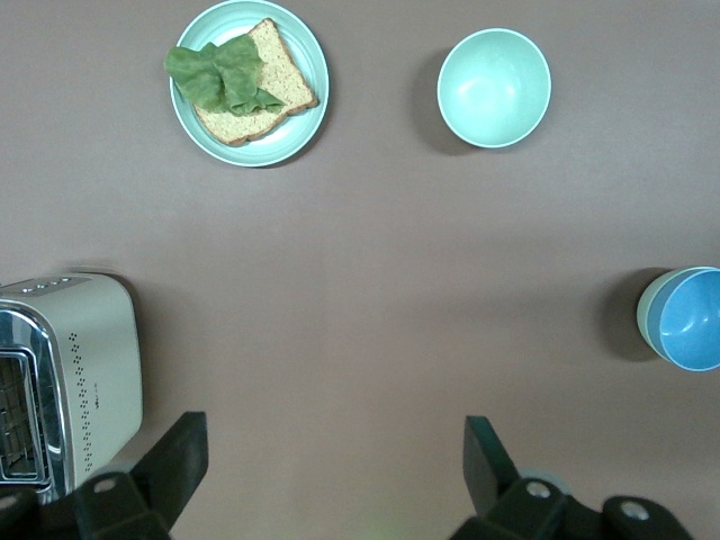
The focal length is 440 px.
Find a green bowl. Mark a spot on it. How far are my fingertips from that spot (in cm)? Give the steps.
Where the fingertips would meet: at (336, 439), depth ≈ 16.4 cm
Green bowl: at (493, 81), depth ≈ 55.4 cm
Ahead = object depth - fingertip depth = 55.4 - 16.4 = 39.0 cm
Right of the fingertips ≈ 17.6 cm
Down from the fingertips ≈ -30.9 cm
Distance = √(ahead² + right² + down²) = √(39.0² + 17.6² + (-30.9)²) = 52.8 cm
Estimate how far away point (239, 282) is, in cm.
61.2
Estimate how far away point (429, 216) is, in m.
0.595
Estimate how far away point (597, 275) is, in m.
0.608
